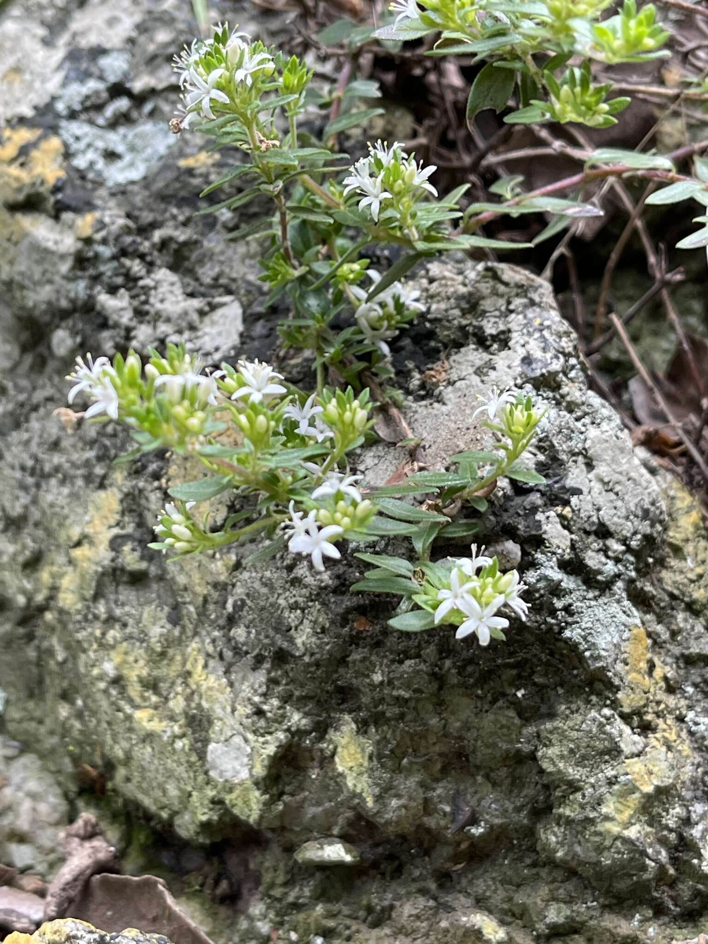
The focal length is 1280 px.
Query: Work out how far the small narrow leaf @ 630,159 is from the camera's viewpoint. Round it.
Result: 0.42 m
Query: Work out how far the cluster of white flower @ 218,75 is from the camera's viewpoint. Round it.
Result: 0.37 m
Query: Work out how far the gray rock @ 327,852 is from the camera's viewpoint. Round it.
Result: 0.40 m
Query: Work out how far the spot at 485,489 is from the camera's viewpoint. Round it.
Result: 0.39 m
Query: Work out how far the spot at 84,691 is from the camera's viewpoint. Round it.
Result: 0.45 m
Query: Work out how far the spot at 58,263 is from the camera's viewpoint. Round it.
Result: 0.48 m
